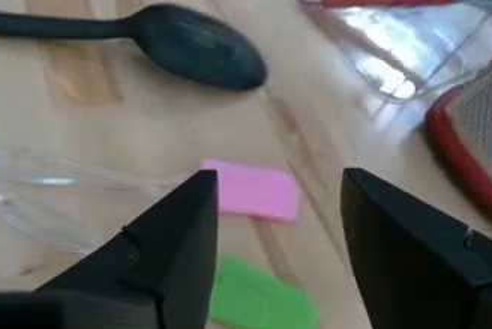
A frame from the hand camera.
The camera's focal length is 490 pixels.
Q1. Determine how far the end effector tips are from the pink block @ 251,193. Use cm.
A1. The gap is 18.4 centimetres.

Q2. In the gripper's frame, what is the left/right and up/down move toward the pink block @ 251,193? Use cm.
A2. Go 0.8 centimetres to the left and 9.1 centimetres down.

